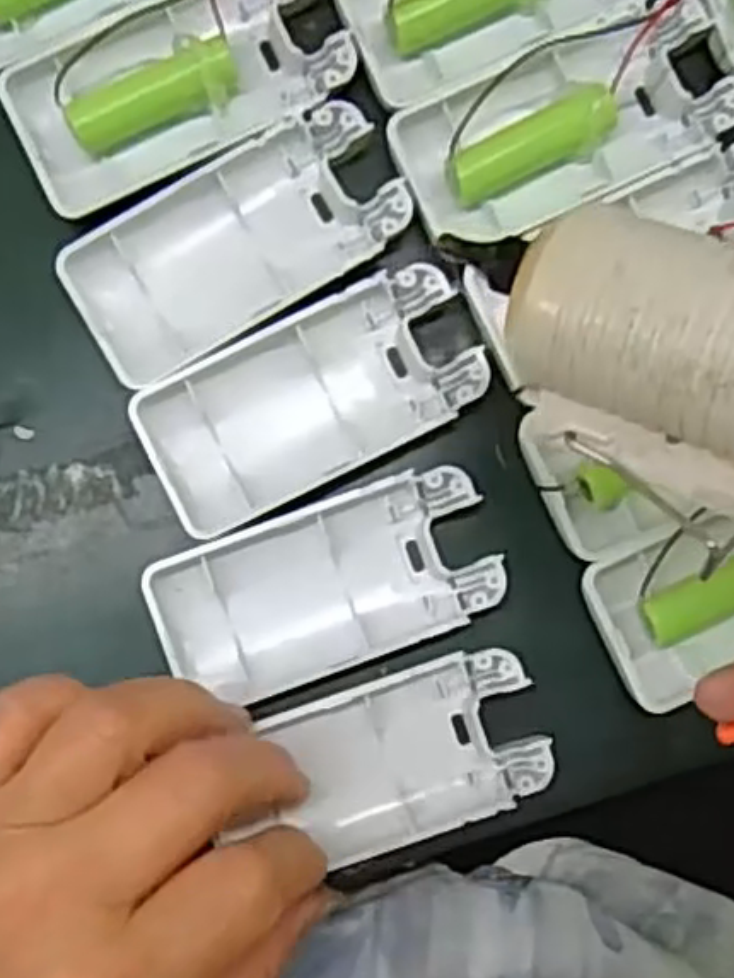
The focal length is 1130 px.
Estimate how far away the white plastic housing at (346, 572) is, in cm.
31.6
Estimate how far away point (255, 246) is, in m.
0.311
